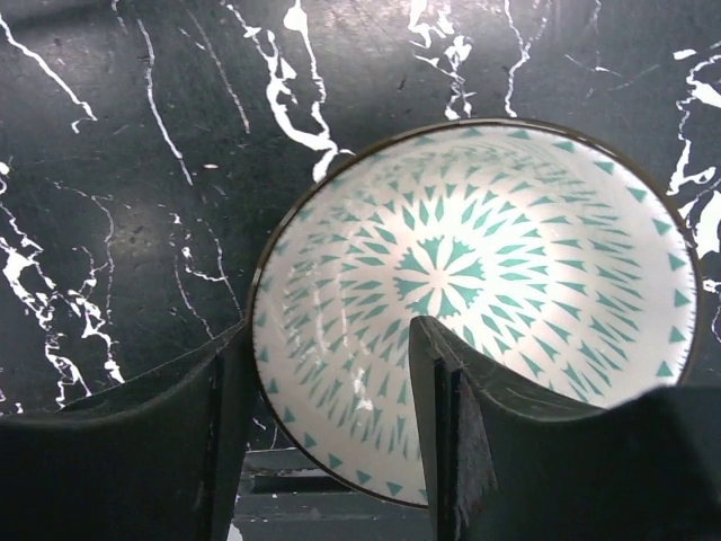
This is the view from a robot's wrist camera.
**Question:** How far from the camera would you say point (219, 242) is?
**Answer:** Roughly 0.172 m from the viewpoint.

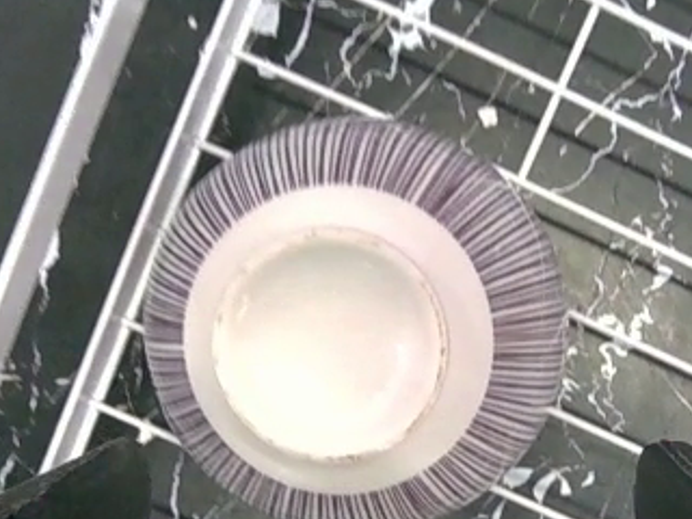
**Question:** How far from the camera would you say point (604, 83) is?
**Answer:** Roughly 0.273 m from the viewpoint.

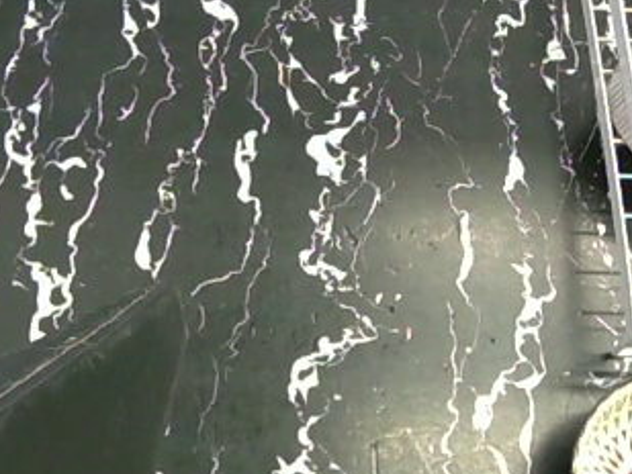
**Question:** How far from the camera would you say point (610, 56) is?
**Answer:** Roughly 0.564 m from the viewpoint.

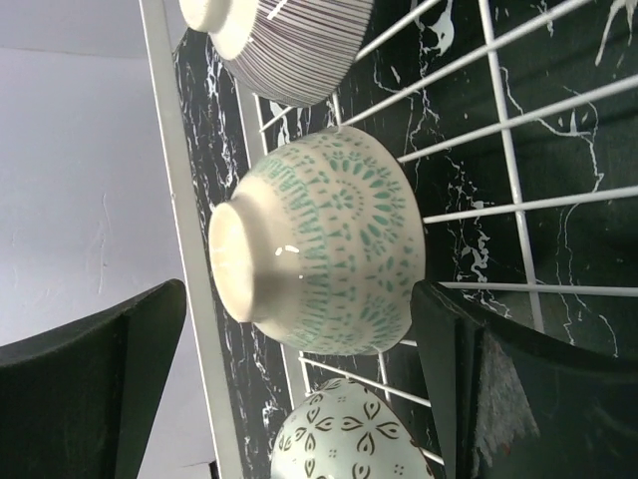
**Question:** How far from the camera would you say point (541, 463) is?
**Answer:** Roughly 0.072 m from the viewpoint.

